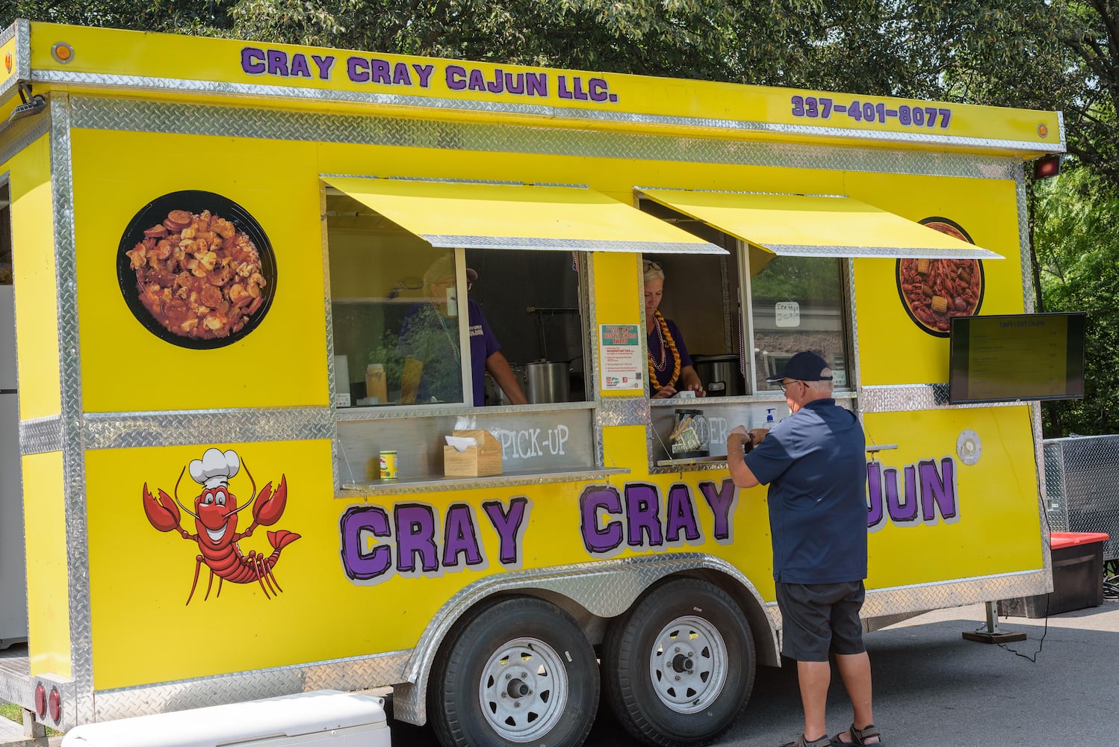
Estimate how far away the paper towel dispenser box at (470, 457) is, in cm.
519.9
